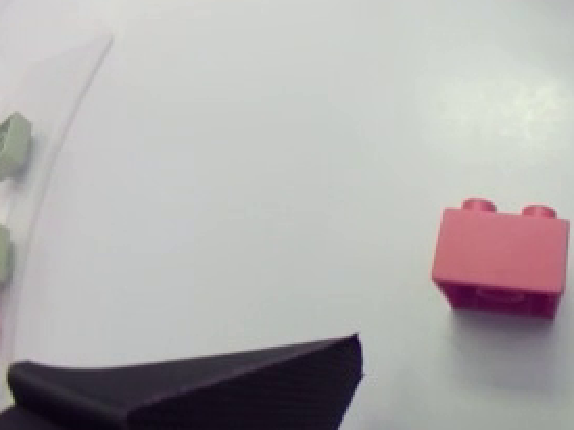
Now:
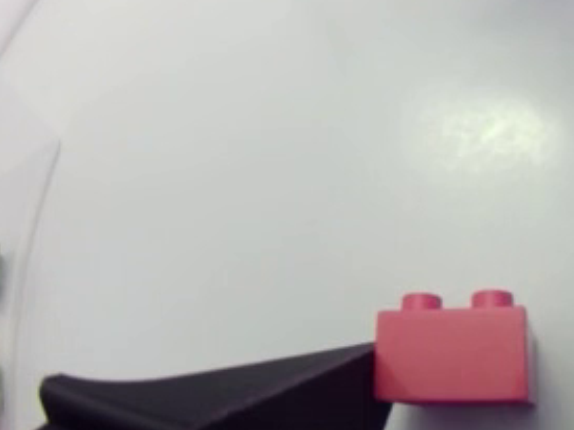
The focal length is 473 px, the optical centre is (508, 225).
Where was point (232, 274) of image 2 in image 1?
[265, 191]
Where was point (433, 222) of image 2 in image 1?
[464, 169]
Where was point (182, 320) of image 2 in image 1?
[207, 228]
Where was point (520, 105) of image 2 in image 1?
[557, 81]
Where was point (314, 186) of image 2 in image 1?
[356, 122]
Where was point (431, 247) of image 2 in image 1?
[459, 191]
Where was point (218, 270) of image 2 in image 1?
[250, 185]
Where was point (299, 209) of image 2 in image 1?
[339, 141]
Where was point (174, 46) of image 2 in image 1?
out of view
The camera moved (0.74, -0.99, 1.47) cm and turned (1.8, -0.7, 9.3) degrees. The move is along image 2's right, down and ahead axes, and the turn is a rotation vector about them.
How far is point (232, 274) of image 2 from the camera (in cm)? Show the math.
In image 1: (265, 191)
Lens distortion: too large to triangulate
Estimated depth ≈ 14.0 cm
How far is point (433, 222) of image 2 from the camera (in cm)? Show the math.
In image 1: (464, 169)
Lens distortion: small
With the camera's turn undone = (464, 169) rotated by (-1.8, 0.7, -9.3) degrees = (463, 191)
Parallax in y = 191 − 222 = -31 px
Pixels from centre = 191 − 225 = -34 px
Depth = (focal length × move down − pixels from centre × move ahead) ÷ parallax = (473 × (-0.99) − (-34) × 1.47) ÷ (-31) = (-468.27 − (-49.98)) ÷ (-31) = -418.29 ÷ (-31) = 13.5 cm
